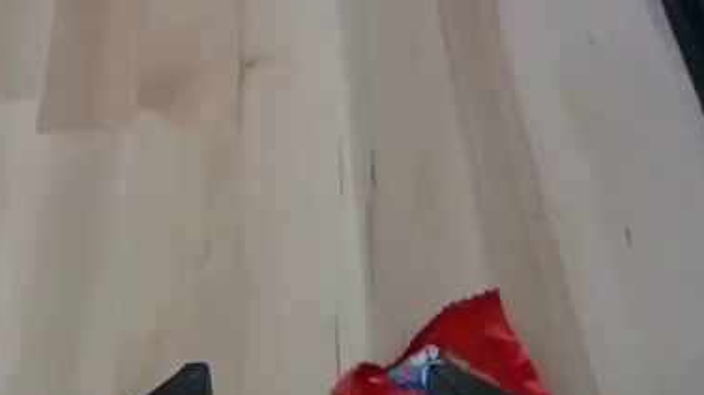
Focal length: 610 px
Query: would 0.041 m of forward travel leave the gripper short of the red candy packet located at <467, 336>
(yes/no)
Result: yes
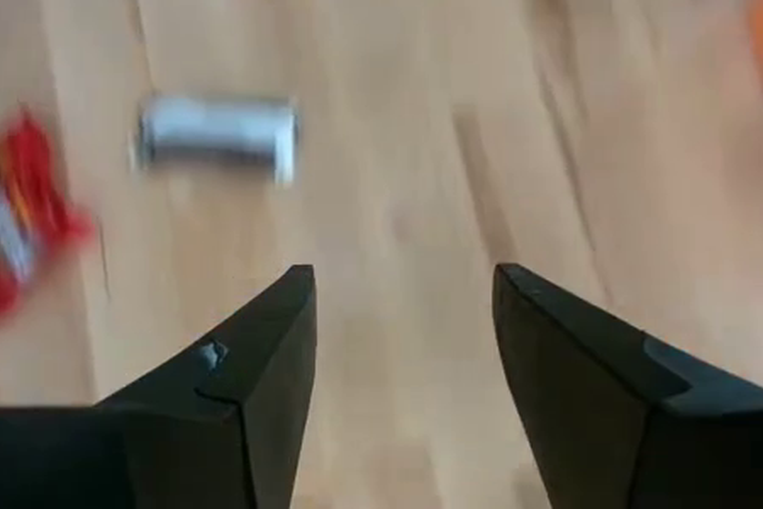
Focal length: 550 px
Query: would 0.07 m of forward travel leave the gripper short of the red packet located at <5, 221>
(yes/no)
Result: yes
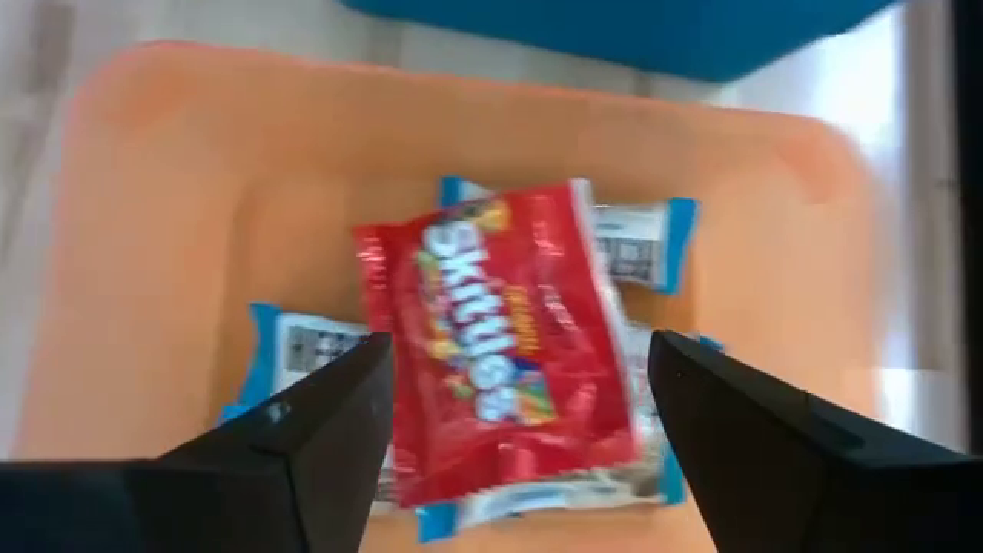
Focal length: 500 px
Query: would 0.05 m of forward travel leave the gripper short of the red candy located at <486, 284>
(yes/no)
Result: no
